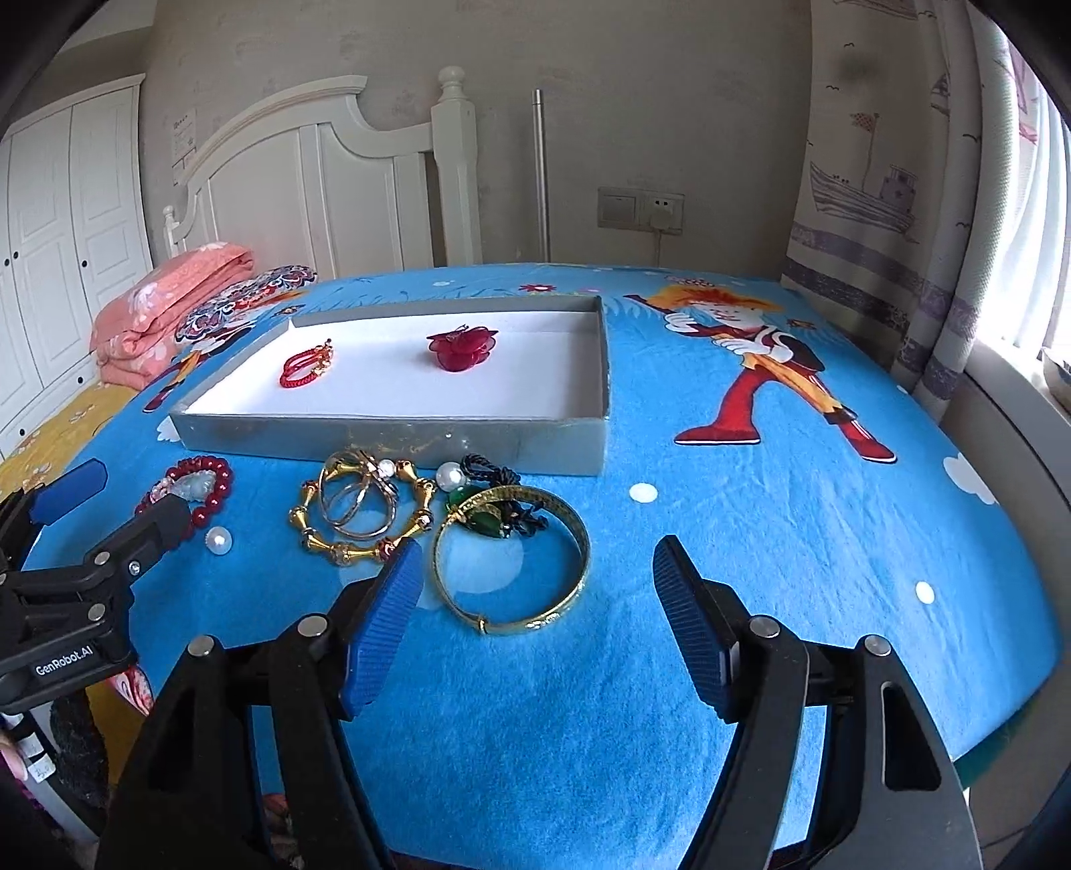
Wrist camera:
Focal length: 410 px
Query: If this shot were printed on clear film and looked at from the front, would the pearl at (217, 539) appear on the right or left of the dark red fabric flower brooch?
[A] left [B] right
Result: A
Query: Suppose the pearl is dragged straight away from the dark red fabric flower brooch. Which way does it move in the camera's view, left or right?
[A] left [B] right
Result: A
Query: If someone denied that the pearl is nearer the camera than the dark red fabric flower brooch, would they be wrong or right?
[A] wrong [B] right
Result: A
Query: If the items were listed from top to bottom as they appear in the image, would the pearl come before the dark red fabric flower brooch?
[A] yes [B] no
Result: B
Query: Raising the minimum range of a depth filter until one of the pearl or the dark red fabric flower brooch is dropped, which goes first?
[A] the dark red fabric flower brooch [B] the pearl
Result: B
